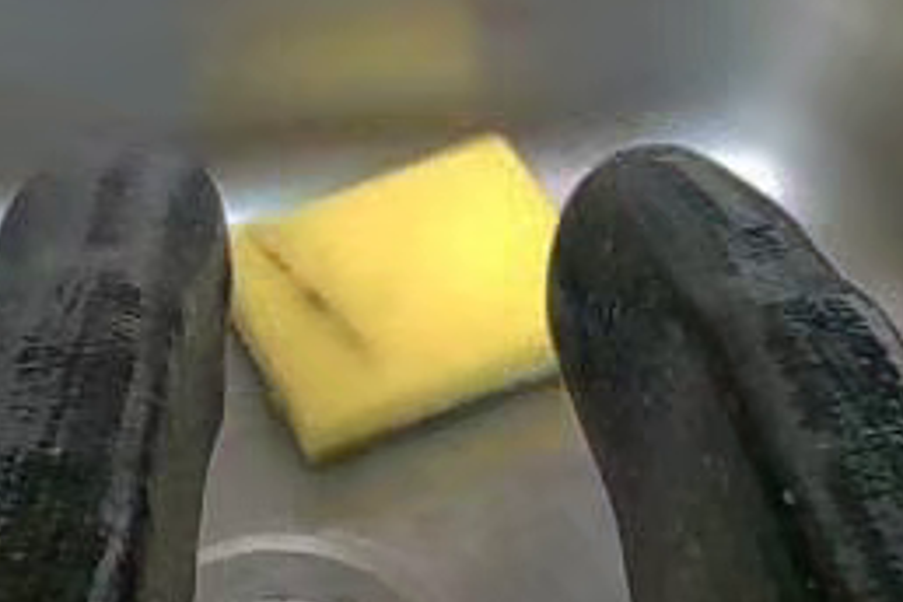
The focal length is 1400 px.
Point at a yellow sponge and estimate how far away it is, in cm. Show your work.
Location: (393, 295)
Endpoints: (362, 182), (449, 407)
Size in pixels = sqrt((449 - 362)**2 + (407 - 182)**2) = 241 px
Physical size ~ 6.8 cm
Distance from the camera = focal length * physical size / size in pixels = 1400 * 6.8 / 241 = 39.5 cm
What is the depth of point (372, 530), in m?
0.354
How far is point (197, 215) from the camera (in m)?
0.090
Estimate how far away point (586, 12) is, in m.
0.386
